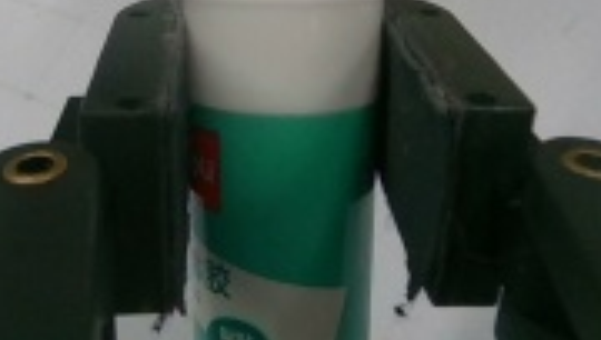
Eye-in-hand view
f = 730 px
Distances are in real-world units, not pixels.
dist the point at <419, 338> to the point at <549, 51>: 8 cm
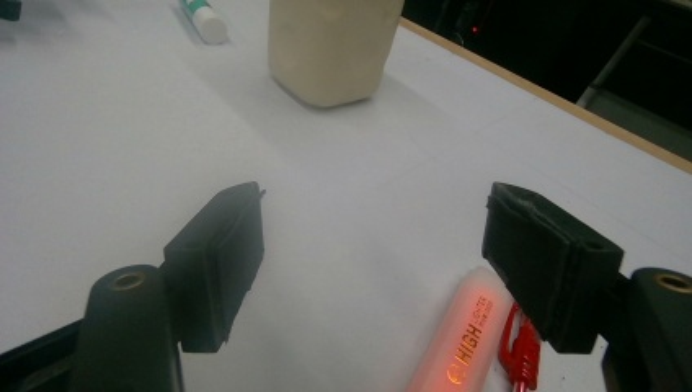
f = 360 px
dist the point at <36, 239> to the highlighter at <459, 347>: 19 cm
